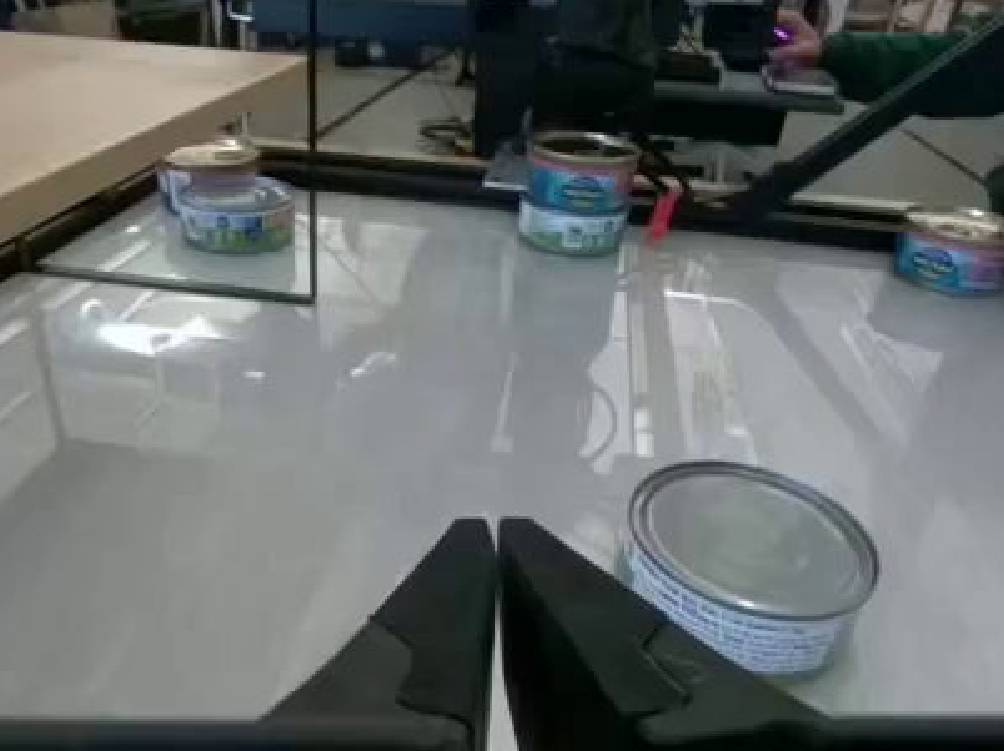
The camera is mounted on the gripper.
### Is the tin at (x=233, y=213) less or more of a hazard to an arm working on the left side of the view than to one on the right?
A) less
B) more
B

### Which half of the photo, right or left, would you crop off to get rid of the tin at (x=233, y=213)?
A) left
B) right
A

